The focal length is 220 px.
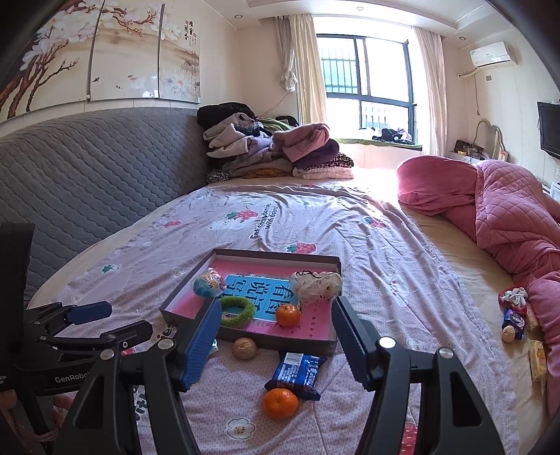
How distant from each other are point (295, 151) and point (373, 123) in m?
2.532

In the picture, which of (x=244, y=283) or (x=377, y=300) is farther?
(x=244, y=283)

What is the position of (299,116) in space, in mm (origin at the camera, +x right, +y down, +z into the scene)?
(276, -1641, 2386)

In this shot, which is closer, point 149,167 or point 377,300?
point 377,300

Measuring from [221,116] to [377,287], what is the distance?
1478mm

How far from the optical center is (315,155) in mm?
1191

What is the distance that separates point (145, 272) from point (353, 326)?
53.1 cm

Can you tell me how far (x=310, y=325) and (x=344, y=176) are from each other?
112.2 cm

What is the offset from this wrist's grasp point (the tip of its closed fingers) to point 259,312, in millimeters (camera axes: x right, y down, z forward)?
(-32, 79, 227)

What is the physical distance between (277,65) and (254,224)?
2686 mm

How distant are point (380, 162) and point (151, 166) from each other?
105.05 inches

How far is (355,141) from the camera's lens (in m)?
2.486

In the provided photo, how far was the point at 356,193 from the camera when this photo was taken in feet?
2.858

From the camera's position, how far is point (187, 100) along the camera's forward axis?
140.1 centimetres

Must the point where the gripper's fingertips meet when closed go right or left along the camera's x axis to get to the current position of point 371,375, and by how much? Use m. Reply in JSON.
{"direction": "right", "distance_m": 0.033}

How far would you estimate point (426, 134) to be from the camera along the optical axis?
2.033m

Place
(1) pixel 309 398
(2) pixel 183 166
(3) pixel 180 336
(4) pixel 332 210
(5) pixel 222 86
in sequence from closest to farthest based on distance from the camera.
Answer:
(3) pixel 180 336, (1) pixel 309 398, (4) pixel 332 210, (2) pixel 183 166, (5) pixel 222 86

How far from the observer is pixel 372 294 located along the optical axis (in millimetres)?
374

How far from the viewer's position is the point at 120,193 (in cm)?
74.7

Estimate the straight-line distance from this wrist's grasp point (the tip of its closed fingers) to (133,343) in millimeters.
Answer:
124

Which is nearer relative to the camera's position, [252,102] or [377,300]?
[377,300]

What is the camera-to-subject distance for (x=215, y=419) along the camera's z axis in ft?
0.615

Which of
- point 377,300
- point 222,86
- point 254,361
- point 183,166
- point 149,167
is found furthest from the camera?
point 222,86

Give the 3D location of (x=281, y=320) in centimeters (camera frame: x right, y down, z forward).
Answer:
(0.6, 11.6, 31.4)

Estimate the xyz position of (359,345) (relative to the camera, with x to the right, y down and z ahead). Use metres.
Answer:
(0.033, 0.040, 0.075)

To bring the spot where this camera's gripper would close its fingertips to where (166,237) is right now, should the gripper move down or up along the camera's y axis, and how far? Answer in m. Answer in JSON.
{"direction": "up", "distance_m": 0.059}

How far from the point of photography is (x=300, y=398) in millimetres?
213
